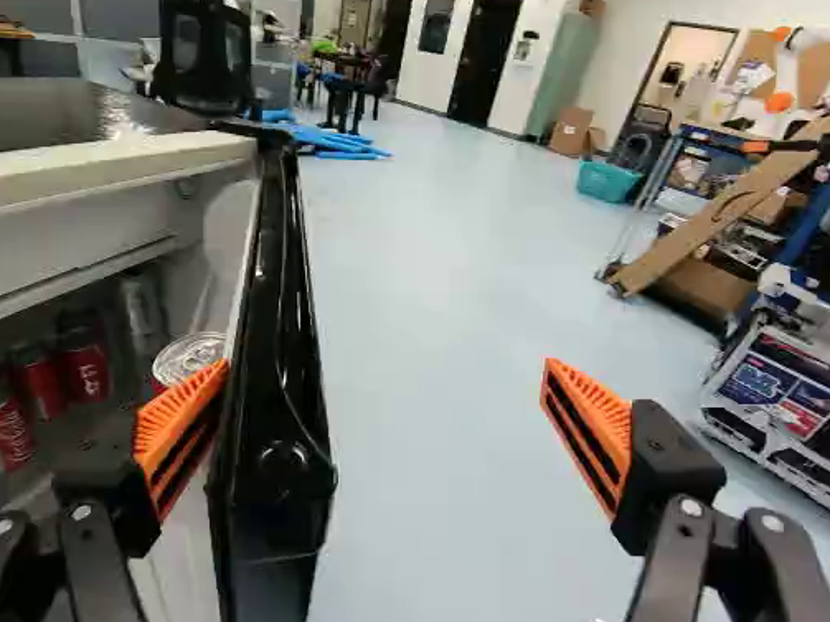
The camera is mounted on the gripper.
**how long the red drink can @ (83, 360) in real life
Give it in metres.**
0.114

